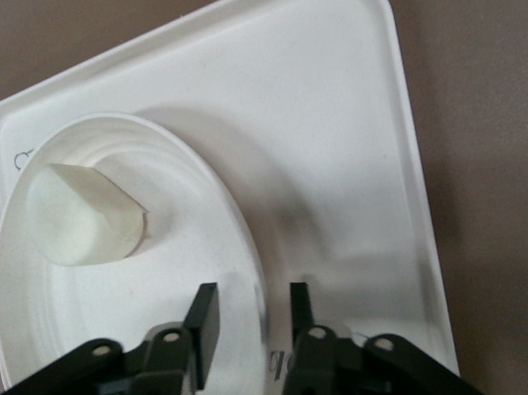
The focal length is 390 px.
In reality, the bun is 60 millimeters wide.
